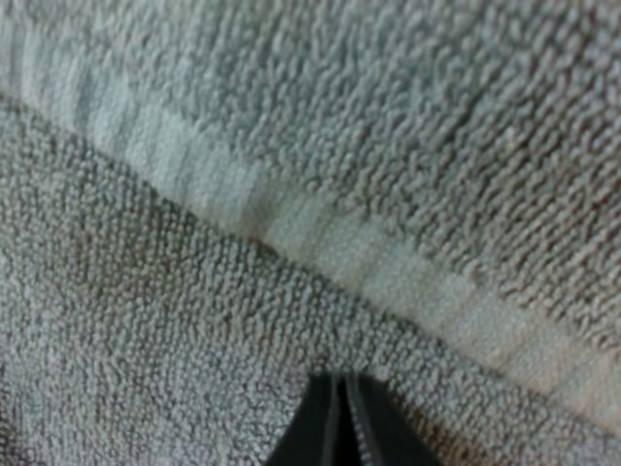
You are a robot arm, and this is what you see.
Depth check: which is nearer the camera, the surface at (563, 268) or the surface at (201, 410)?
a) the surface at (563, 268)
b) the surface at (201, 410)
a
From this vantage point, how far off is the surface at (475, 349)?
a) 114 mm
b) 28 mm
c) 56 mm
a
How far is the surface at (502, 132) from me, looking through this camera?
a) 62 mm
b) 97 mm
b
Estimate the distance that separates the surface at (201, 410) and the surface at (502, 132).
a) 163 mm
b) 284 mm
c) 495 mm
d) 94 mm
d
